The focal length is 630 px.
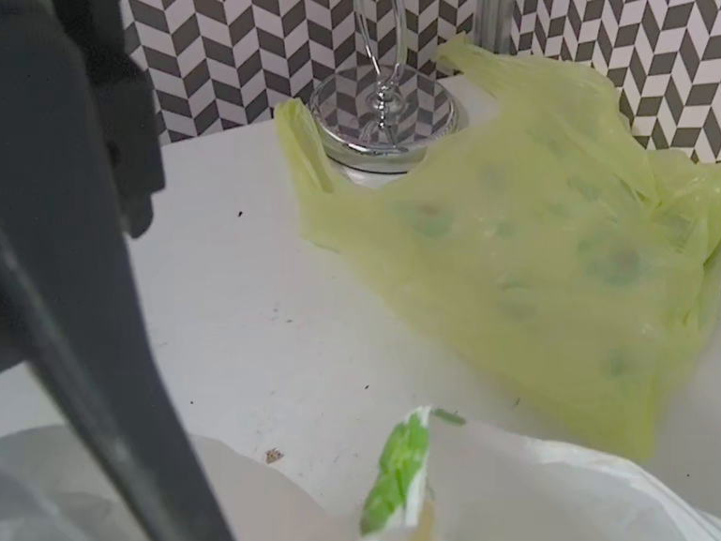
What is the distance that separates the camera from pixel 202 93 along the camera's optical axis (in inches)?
25.39

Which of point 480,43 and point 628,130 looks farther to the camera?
point 480,43

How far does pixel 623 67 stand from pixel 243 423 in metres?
0.439

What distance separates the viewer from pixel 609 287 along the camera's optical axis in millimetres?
486

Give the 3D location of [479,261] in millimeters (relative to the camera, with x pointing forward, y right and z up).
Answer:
(515, 105, 6)

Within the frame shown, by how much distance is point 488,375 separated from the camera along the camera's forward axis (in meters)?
0.448

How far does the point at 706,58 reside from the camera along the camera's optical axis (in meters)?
0.465

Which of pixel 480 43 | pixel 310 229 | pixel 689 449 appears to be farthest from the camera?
pixel 480 43

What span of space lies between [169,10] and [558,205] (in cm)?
36.9

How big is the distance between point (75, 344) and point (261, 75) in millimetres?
602

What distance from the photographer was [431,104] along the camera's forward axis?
0.636 meters

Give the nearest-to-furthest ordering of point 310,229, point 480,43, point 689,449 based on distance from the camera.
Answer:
point 689,449 → point 310,229 → point 480,43

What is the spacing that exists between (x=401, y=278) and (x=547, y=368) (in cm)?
13.5

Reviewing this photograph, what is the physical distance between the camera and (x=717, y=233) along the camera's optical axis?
0.478 metres

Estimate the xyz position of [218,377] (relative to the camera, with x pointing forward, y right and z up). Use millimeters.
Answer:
(457, -90, -71)

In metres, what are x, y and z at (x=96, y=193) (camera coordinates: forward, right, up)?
(0.093, -0.033, 0.009)

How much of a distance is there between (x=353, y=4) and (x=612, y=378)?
427 millimetres

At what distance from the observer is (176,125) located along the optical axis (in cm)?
65.5

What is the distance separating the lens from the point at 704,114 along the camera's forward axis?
48.0 centimetres

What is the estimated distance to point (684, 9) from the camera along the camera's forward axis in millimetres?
475

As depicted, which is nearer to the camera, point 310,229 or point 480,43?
point 310,229

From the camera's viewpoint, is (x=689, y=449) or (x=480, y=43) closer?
(x=689, y=449)

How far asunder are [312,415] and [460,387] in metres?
0.104
